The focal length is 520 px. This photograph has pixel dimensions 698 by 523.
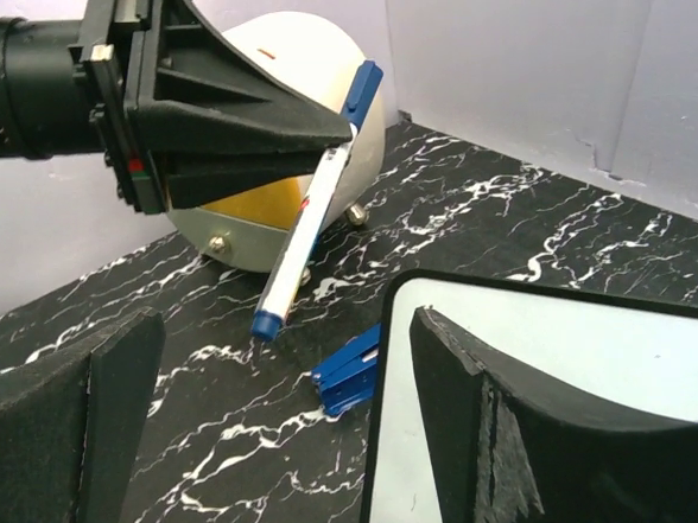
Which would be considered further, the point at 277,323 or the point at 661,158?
the point at 661,158

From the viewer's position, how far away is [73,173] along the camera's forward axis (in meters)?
0.64

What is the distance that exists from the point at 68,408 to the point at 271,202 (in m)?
0.41

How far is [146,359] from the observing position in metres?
0.13

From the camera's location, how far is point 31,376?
88 millimetres

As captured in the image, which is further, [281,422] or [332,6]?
[332,6]

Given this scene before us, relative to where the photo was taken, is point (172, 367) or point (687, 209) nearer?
point (172, 367)

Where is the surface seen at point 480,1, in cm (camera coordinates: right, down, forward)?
(17.3, -34.6, 69.4)

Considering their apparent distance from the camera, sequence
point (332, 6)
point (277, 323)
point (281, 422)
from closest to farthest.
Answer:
point (277, 323) < point (281, 422) < point (332, 6)

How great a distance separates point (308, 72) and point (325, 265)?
0.22 metres

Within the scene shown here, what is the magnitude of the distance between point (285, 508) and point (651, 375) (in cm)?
26.6

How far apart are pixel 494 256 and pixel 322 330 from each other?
206 millimetres

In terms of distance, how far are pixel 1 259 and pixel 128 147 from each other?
57.3 centimetres

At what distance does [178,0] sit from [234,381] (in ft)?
1.13

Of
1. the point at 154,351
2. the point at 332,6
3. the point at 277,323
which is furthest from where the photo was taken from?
the point at 332,6

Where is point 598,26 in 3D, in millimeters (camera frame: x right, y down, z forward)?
(277, -262, 590)

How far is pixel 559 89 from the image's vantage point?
66.3 centimetres

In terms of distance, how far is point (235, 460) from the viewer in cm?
41.2

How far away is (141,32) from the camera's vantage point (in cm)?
20.0

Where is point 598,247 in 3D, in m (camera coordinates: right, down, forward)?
(0.262, -0.015, 0.561)

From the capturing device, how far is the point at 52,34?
7.69 inches

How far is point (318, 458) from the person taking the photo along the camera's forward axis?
1.331ft

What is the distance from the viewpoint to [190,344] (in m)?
0.53
